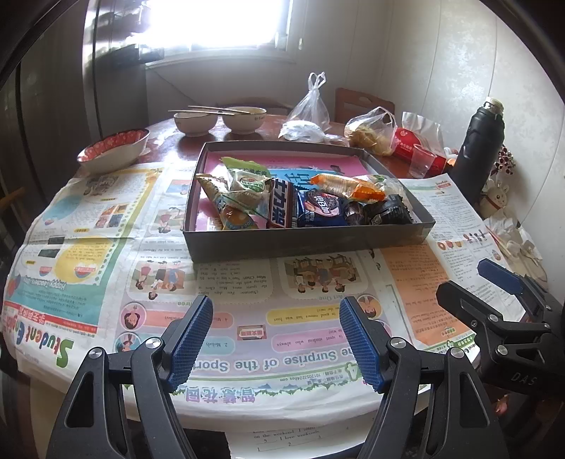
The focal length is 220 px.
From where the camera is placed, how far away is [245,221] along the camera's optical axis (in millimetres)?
212

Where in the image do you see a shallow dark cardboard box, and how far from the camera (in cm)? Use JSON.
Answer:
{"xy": [307, 244], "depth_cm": 21.2}

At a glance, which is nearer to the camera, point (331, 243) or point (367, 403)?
point (367, 403)

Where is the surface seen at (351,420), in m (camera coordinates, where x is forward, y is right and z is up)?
(0.116, 0.055, -0.134)

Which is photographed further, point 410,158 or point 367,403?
point 410,158

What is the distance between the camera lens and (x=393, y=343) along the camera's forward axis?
0.233ft

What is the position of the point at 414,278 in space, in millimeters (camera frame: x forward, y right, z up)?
(217, 159, -43)

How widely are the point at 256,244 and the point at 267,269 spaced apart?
0.092ft

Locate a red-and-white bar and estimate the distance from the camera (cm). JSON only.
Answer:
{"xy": [280, 204], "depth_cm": 21.6}

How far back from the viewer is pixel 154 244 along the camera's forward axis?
0.694ft

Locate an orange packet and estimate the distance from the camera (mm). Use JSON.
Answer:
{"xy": [349, 184], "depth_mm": 236}

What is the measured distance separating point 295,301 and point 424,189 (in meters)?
0.41

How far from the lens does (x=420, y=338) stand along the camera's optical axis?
0.535ft

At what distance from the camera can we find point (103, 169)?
0.960ft

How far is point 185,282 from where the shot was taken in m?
0.18

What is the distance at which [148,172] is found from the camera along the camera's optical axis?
321 mm

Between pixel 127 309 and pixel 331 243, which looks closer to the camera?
pixel 127 309

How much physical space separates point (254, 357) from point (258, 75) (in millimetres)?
1414

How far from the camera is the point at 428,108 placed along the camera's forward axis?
0.80m

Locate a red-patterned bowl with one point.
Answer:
(112, 149)

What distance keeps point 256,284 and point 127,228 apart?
0.583 ft

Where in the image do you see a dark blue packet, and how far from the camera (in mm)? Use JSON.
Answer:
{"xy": [320, 207], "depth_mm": 231}

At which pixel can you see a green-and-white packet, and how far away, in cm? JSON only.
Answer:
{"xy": [247, 179], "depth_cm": 21.3}
